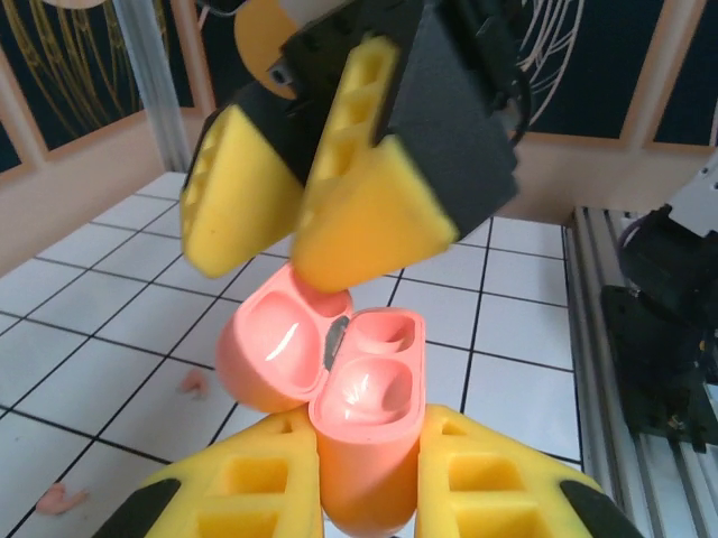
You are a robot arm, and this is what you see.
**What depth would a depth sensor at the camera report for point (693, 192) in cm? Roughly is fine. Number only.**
35

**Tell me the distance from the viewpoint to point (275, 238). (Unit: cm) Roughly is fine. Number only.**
18

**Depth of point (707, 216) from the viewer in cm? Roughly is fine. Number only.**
34

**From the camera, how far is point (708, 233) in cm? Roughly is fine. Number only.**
34

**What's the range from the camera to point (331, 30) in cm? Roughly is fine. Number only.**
15

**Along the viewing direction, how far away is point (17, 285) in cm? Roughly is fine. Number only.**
56

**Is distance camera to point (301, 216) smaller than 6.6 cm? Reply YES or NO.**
NO

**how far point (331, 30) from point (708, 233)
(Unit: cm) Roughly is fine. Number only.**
34

